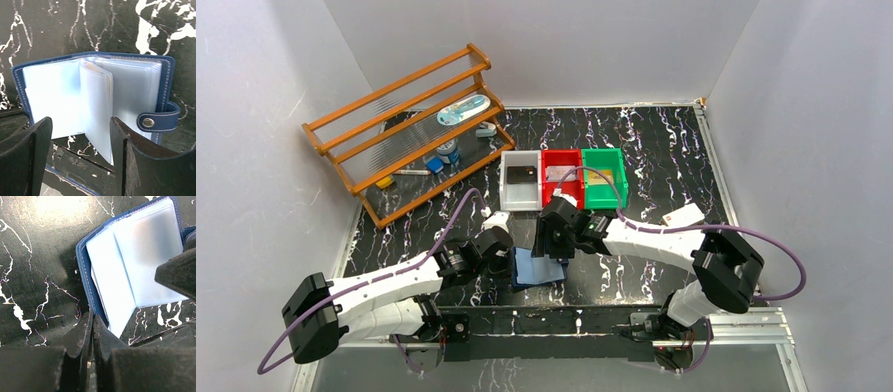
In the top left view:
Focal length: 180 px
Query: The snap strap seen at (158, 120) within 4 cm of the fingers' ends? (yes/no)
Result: No
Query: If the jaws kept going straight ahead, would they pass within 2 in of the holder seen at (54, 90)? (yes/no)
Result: Yes
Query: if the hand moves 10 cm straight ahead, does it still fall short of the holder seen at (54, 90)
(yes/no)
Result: No
